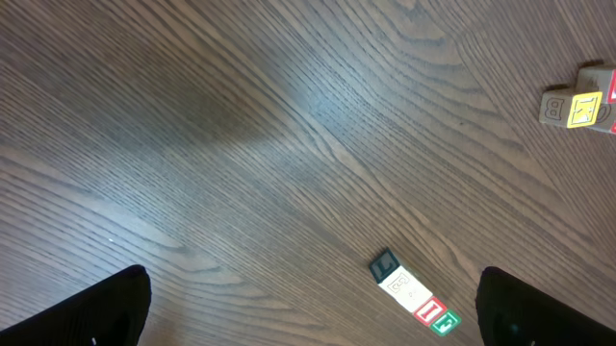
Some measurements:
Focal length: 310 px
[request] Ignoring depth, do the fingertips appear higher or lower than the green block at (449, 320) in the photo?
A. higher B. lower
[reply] A
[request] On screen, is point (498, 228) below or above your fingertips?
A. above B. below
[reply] A
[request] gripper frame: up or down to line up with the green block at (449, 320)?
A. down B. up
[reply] A
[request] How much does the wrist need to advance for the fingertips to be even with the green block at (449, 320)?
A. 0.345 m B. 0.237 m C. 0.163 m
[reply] C
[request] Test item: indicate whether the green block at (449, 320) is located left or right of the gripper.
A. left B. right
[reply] B
